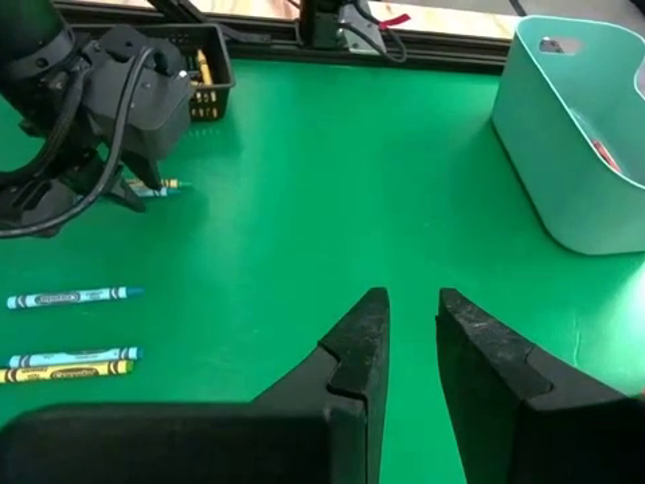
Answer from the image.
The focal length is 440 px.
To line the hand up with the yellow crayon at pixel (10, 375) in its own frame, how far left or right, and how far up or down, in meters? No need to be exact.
0.25 m to the left, then 0.13 m down

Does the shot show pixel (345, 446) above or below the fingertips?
below

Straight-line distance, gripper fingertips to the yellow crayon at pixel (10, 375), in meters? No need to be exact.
0.32 m

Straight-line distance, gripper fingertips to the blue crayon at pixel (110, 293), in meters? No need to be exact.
0.31 m

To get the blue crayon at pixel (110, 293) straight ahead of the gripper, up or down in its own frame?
down

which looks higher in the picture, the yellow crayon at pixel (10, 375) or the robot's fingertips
the robot's fingertips

